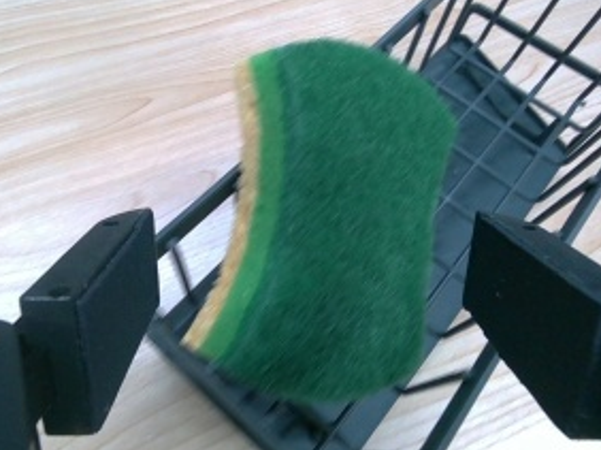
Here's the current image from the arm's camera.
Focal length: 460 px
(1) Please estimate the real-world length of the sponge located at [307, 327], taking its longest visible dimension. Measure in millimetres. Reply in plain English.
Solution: The maximum extent of the sponge located at [307, 327] is roughly 96 millimetres.
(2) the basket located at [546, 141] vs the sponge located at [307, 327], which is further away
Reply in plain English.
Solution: Depth comparison of the basket located at [546, 141] and the sponge located at [307, 327]: the farther is the basket.
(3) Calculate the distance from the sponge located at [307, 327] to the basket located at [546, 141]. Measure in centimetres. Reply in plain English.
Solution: In the real scene, the sponge located at [307, 327] and the basket located at [546, 141] are separated by 17.0 centimetres, point to point.
